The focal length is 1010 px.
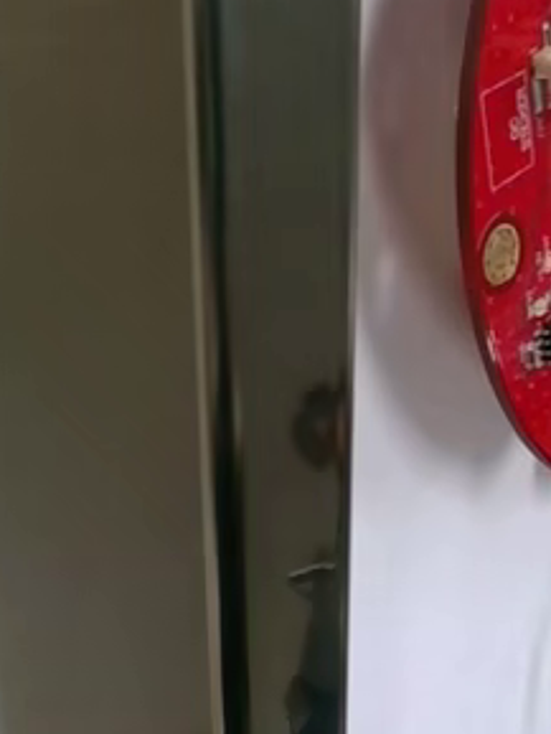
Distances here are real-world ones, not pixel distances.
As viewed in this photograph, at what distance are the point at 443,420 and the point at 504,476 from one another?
2.0 cm

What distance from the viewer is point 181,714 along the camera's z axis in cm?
13.9

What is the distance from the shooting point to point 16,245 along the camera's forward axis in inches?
4.20

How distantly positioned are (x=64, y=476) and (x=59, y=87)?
4.4 centimetres

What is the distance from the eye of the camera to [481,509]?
161 millimetres

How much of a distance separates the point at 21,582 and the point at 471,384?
7.1 cm

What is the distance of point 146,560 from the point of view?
5.02 inches

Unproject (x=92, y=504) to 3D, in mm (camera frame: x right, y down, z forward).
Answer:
(-22, 17, 121)

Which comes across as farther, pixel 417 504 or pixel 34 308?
pixel 417 504

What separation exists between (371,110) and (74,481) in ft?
0.190

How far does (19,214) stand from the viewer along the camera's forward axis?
0.106 meters

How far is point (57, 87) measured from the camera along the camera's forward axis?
4.09 inches

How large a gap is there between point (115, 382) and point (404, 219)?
0.145 feet

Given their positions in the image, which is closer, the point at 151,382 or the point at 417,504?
the point at 151,382

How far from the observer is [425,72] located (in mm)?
127

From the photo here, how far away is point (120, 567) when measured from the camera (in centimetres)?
12.6

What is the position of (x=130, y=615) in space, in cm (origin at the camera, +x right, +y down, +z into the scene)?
(-1.9, 3.2, 12.9)

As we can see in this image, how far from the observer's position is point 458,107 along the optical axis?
0.132m

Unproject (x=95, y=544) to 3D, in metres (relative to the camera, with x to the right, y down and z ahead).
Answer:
(-0.022, 0.022, 0.123)

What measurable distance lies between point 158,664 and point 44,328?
1.99 inches
